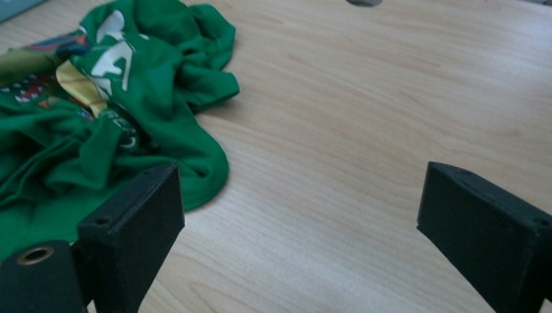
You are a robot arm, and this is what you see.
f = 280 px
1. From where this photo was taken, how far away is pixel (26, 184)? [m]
I'd say 0.187 meters.
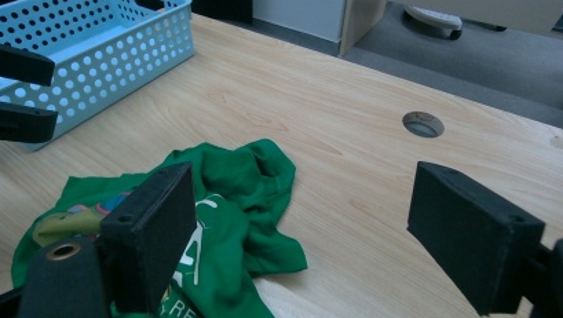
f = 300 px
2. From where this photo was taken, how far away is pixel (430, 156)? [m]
I'd say 0.335 meters.
